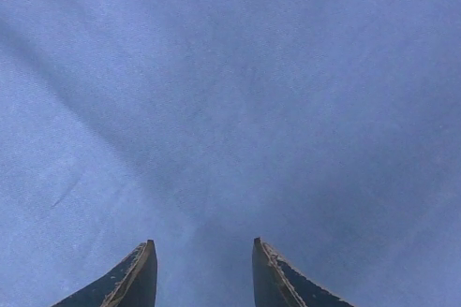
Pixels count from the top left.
- How far should you strafe to line up with the blue cloth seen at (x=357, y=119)? Reply in plain English.
- Approximately 2.9 inches to the right.
- If the hand keeps moving straight where it points, how far until the fingertips are level with the blue cloth? Reply in plain English.
- About 2.8 inches along the axis.
